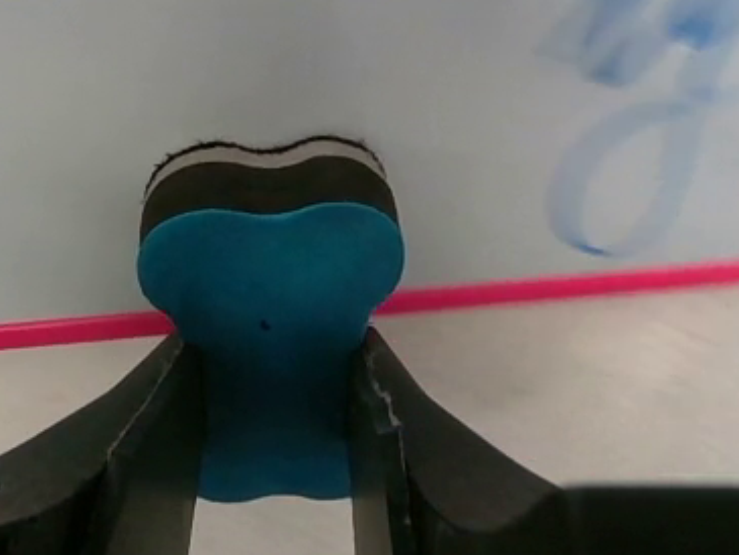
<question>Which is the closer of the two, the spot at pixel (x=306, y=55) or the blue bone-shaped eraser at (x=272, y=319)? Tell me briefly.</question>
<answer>The blue bone-shaped eraser at (x=272, y=319) is nearer the lens.</answer>
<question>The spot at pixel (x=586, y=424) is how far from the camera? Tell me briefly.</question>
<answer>I'd say 19.2 centimeters.</answer>
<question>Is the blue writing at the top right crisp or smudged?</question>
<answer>Smudged and partly faded</answer>
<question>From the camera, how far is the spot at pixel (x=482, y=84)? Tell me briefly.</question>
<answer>About 17.1 centimeters from the camera.</answer>
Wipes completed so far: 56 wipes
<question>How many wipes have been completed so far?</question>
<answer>56 wipes</answer>
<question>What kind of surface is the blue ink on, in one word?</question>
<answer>Whiteboard</answer>
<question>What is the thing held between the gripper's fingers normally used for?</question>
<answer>It is used to wipe marker ink off a board.</answer>
